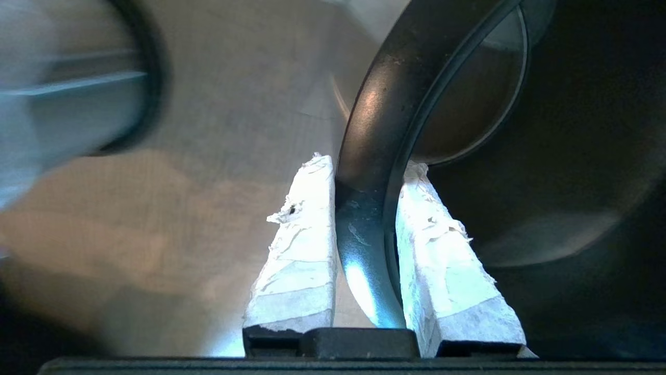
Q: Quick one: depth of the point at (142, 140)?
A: 44.2 cm
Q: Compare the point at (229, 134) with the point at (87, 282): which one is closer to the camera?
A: the point at (229, 134)
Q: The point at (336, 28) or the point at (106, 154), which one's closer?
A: the point at (336, 28)
